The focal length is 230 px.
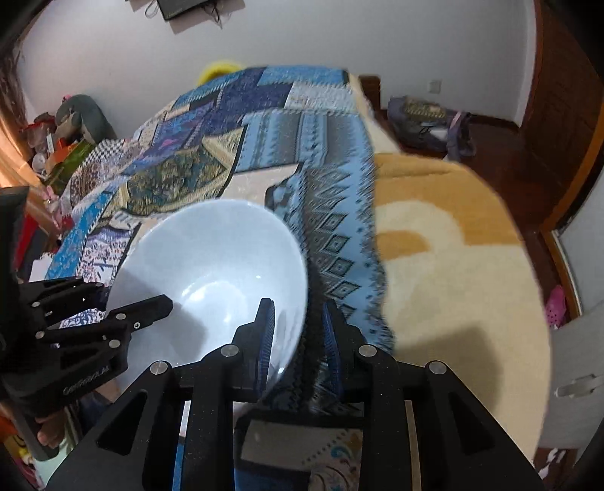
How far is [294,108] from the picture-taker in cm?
32.4

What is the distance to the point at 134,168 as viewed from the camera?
0.362 meters

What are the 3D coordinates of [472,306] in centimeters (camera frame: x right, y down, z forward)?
(8.3, 2.6, 8.5)

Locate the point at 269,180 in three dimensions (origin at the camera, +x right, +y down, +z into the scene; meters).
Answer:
(-0.030, -0.079, 0.254)

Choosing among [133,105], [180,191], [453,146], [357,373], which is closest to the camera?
[357,373]

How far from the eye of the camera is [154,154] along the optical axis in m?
0.379

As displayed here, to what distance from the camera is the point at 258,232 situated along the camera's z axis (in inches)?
5.66

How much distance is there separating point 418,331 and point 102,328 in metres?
0.165

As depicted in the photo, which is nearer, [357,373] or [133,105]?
[357,373]

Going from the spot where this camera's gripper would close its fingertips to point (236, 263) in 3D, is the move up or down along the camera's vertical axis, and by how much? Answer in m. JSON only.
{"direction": "up", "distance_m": 0.027}

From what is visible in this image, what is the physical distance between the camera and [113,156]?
0.627 metres

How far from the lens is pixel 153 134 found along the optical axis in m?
0.498

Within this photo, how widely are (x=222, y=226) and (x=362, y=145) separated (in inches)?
7.13

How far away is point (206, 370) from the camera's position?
65mm

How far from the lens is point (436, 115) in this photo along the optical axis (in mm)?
833

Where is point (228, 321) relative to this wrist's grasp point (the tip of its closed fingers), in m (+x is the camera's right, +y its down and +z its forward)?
(-0.047, 0.012, 0.020)

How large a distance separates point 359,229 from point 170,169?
31.8cm

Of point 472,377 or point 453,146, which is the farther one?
point 453,146

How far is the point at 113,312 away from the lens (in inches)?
4.43

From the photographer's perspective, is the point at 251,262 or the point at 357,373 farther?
the point at 251,262

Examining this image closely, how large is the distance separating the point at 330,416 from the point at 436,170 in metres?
0.162

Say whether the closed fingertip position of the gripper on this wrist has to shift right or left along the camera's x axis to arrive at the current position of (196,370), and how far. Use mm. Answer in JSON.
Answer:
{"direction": "left", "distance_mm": 36}

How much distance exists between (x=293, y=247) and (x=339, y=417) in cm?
9.3

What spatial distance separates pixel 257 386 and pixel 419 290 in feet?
0.270

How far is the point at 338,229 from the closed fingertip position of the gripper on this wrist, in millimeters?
57

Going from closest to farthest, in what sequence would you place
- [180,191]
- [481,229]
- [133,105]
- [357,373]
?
[357,373] → [481,229] → [180,191] → [133,105]

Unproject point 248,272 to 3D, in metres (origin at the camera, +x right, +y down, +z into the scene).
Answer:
(-0.032, 0.015, 0.155)
